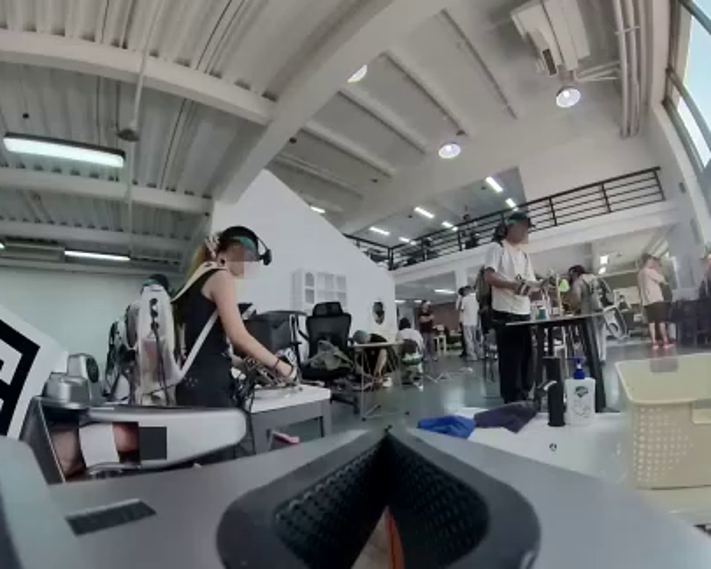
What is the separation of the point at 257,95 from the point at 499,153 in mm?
6339

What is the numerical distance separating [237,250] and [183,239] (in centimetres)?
435.6

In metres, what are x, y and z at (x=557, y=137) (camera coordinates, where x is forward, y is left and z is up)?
(4.781, -4.649, 3.586)

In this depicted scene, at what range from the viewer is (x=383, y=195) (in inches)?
334.14

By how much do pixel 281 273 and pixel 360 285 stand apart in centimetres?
177.8

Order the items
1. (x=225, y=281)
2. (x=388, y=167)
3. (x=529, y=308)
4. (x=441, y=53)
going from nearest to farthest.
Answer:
(x=225, y=281), (x=529, y=308), (x=441, y=53), (x=388, y=167)

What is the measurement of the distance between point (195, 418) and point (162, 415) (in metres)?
0.020

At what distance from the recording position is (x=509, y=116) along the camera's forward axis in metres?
5.566

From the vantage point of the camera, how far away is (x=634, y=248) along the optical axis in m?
4.028

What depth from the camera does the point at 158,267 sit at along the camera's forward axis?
200.66 inches

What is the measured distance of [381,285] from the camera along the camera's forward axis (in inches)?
228.51

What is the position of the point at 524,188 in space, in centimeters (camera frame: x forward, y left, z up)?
(549.6, -403.1, 240.0)

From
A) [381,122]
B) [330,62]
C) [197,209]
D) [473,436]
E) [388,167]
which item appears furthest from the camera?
[388,167]

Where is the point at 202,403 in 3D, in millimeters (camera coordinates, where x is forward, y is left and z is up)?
(949, 622, -463)

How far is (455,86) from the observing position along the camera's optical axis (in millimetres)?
4950

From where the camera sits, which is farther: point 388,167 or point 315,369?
point 388,167

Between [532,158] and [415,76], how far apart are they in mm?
3390

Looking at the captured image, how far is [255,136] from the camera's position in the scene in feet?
6.838

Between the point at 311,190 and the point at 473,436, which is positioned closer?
the point at 473,436

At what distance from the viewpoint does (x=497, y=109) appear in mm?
5408

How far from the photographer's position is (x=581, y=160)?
4.428 meters

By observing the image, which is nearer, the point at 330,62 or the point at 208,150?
the point at 330,62

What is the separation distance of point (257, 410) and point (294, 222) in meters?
3.662
